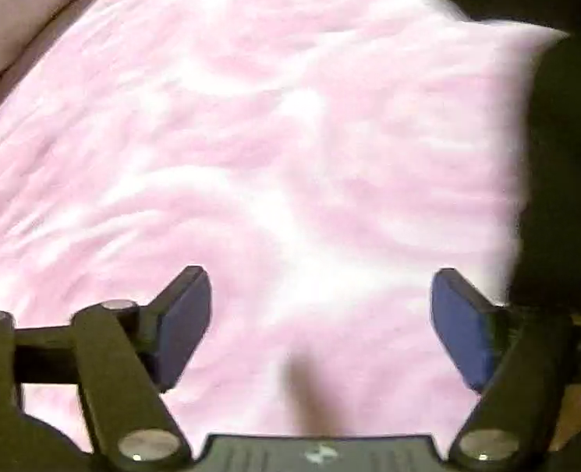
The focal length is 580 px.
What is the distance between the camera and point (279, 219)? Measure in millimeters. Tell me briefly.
221 mm.
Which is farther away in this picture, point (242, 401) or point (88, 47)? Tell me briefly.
I'd go with point (88, 47).
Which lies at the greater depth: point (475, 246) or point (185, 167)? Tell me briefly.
It would be point (185, 167).
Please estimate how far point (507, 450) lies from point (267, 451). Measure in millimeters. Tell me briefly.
Looks like 28 mm.
